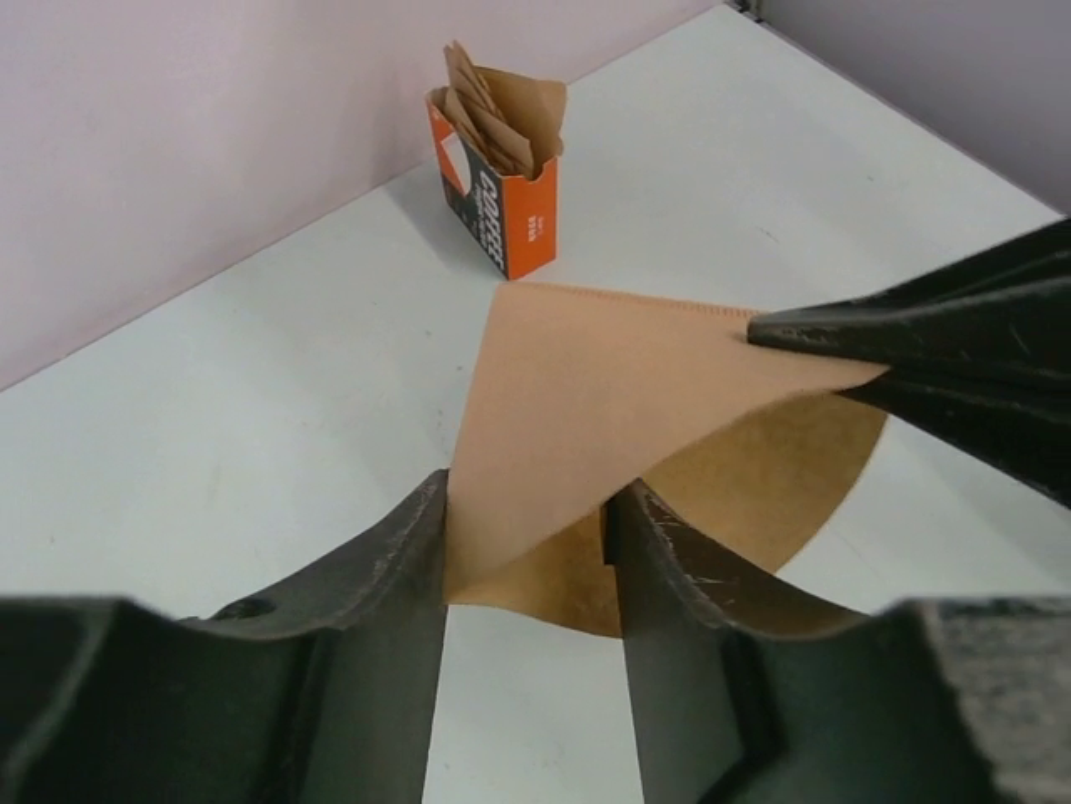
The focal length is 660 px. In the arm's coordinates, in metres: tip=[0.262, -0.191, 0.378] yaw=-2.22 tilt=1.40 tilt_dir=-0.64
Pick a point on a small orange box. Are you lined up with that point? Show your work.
Small orange box: pixel (507, 210)
Spot straight below the gripper: (533, 484)
Gap right in the image ~ -0.038 m
Gap up in the image ~ 0.364 m
Image right, in the arm's axes = (cos(yaw), sin(yaw)) = (cos(-2.22), sin(-2.22)) = (-0.605, -0.797)
Image up, in the arm's axes = (-sin(yaw), cos(yaw)) = (0.797, -0.605)
Move = gap right * image right + gap up * image up = -0.038 * (-0.605, -0.797) + 0.364 * (0.797, -0.605) = (0.313, -0.190) m
New position = tip + move = (0.262, -0.191) + (0.313, -0.190) = (0.575, -0.381) m
Length of the move = sqrt(0.313**2 + (-0.190)**2) = 0.366 m
Lined up (within 0.02 m)? 0.366 >= 0.02, so no
